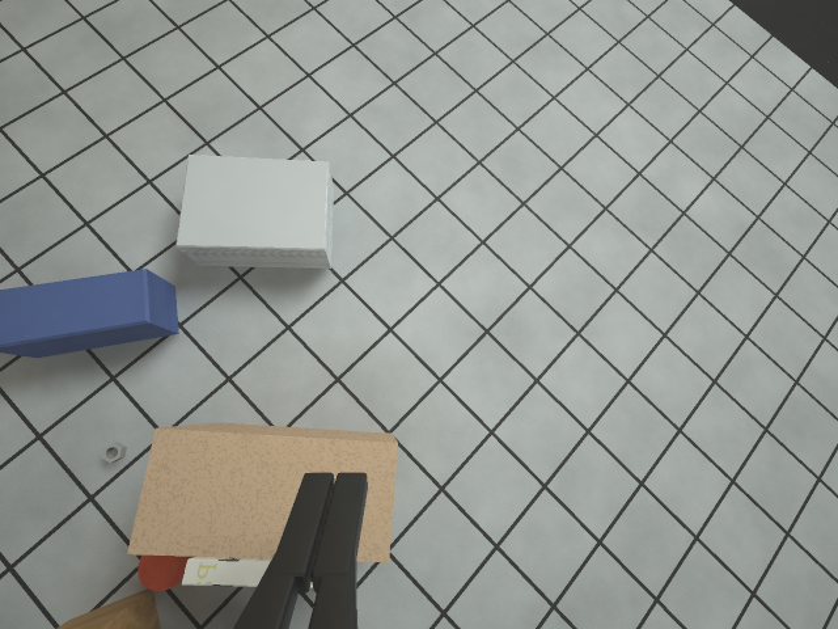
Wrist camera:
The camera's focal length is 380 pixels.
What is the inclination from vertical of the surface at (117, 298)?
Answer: 90 degrees
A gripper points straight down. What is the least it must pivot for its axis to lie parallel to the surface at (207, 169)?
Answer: 90 degrees
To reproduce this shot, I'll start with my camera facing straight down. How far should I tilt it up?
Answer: 15 degrees
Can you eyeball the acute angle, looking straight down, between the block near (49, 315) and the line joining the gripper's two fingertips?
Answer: 12 degrees
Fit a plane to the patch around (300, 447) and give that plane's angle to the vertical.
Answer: 90 degrees
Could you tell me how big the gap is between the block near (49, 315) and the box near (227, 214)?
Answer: 2.0 centimeters
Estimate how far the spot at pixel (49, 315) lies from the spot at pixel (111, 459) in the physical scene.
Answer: 8.7 centimeters
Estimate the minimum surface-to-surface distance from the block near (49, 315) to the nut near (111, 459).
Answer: 5.9 centimeters
